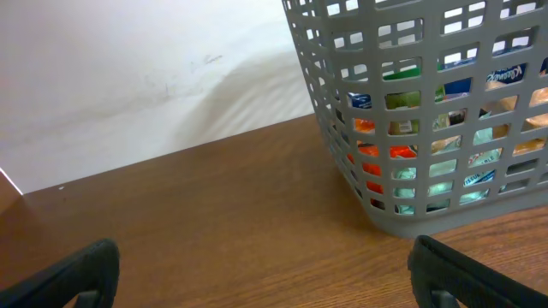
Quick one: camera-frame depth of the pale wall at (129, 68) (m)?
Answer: 0.543 m.
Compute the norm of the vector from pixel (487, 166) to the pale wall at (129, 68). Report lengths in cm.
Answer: 58.7 cm.
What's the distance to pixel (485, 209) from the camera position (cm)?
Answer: 27.6 cm.
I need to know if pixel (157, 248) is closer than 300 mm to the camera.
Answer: No.
